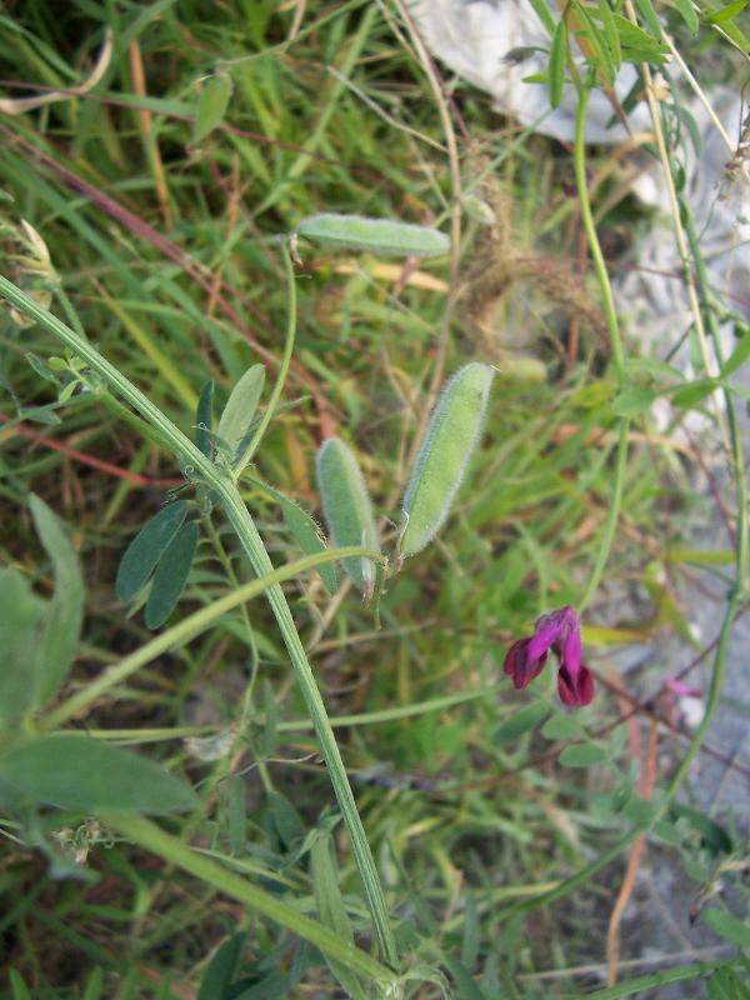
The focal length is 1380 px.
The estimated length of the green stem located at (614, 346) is 9.0 cm.
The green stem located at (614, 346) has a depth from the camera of 24.4 cm.
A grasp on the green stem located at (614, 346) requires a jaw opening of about 0.2 cm.
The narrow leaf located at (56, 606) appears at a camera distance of 15.3 cm.
